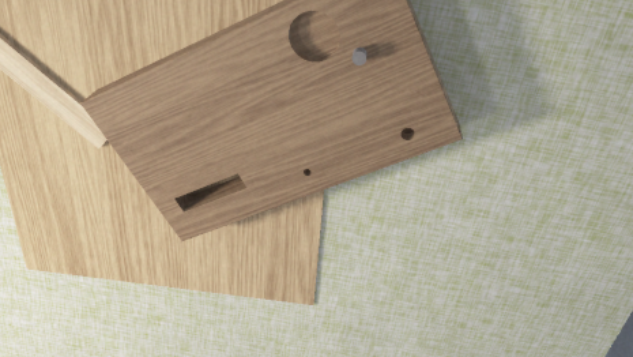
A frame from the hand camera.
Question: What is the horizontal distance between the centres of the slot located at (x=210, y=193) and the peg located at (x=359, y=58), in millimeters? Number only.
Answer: 134

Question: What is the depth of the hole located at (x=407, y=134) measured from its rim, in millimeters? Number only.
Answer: 9

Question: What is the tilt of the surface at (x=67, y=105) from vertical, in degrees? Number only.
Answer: 89

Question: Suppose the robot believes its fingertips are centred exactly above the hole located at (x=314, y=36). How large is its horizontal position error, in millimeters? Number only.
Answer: 63

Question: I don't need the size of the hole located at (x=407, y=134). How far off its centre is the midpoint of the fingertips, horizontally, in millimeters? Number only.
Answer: 36

